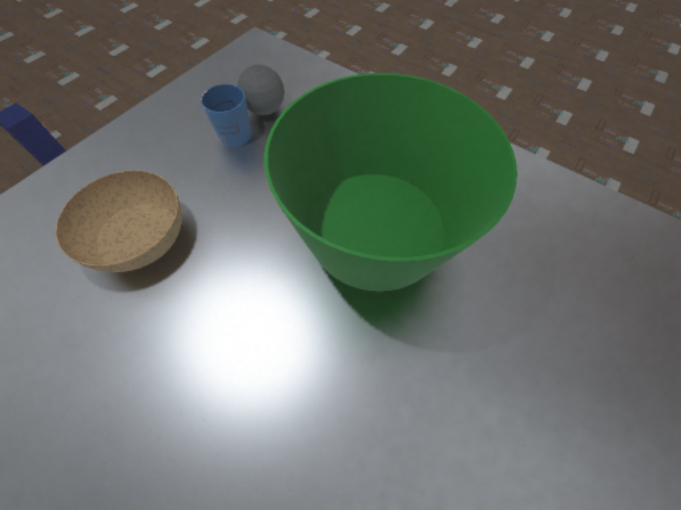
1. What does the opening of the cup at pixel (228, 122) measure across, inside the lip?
0.053 meters
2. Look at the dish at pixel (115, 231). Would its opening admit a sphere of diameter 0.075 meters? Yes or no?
Yes
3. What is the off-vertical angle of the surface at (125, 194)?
31°
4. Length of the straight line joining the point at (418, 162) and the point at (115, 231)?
0.380 meters
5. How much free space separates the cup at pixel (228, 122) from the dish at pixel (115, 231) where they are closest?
0.106 meters
